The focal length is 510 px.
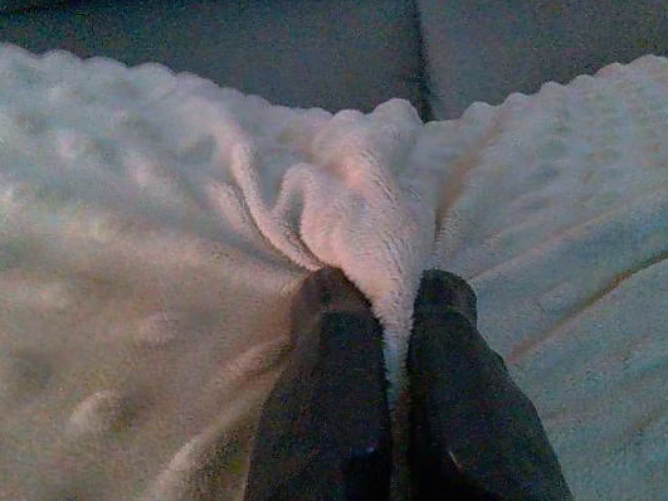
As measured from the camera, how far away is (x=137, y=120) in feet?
0.46

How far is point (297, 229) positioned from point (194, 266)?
22 mm

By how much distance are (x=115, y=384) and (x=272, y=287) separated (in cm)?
3.4

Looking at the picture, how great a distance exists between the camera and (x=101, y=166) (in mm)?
119

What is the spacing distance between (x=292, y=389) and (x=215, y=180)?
7.1 cm

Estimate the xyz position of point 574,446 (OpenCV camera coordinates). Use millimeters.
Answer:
(40, 32, 83)

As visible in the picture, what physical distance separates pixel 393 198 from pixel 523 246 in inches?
1.53

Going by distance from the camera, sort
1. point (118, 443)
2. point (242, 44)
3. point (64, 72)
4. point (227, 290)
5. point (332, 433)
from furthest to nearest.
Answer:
point (242, 44), point (64, 72), point (227, 290), point (118, 443), point (332, 433)

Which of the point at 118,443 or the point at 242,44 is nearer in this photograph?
the point at 118,443

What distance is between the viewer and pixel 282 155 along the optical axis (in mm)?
137

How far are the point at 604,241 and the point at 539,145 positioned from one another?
0.05 metres

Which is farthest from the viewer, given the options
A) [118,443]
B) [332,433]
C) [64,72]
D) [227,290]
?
[64,72]

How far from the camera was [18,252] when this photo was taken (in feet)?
0.32

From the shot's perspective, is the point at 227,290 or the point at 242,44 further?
the point at 242,44

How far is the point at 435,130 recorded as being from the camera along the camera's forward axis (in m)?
0.17

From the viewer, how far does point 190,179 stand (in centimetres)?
12.3

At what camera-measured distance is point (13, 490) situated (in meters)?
0.07

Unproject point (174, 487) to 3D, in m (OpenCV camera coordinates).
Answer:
(-0.024, 0.035, 0.075)

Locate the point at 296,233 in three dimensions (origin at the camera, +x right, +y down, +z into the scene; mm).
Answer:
(-8, -3, 109)

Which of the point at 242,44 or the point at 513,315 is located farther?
the point at 242,44

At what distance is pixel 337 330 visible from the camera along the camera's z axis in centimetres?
7.1

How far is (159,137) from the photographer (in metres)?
0.14

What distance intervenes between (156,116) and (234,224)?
0.05 metres
